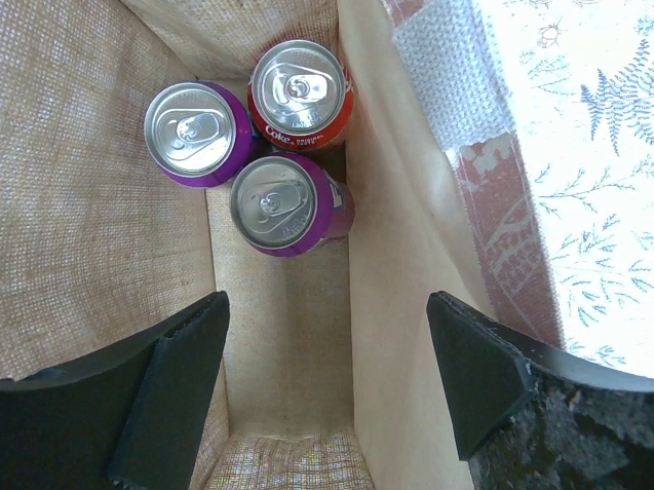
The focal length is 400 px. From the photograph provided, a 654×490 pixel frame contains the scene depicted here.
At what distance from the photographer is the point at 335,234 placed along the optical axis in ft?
0.938

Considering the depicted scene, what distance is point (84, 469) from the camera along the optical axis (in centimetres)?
6.6

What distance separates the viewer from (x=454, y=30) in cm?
10.0

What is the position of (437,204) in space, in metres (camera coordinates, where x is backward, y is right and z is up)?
(-0.146, 0.040, 0.015)

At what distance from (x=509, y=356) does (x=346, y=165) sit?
26.9 centimetres

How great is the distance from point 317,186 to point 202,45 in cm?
9.8

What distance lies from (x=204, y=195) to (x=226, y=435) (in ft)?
0.685

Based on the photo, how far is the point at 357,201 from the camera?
1.063ft

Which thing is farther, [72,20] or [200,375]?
[72,20]

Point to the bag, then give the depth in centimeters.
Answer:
(70, 204), 20.6 centimeters

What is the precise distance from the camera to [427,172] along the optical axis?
0.469 feet

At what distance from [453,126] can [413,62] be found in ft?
0.072

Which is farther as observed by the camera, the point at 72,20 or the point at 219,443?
the point at 219,443

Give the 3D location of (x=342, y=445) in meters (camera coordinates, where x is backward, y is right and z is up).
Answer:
(-0.320, 0.012, -0.161)

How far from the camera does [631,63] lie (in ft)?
1.117

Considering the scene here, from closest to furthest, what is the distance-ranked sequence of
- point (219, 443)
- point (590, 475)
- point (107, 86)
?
point (590, 475) → point (107, 86) → point (219, 443)

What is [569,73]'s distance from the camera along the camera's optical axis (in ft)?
1.119

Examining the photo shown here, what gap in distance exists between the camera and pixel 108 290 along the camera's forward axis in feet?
0.792
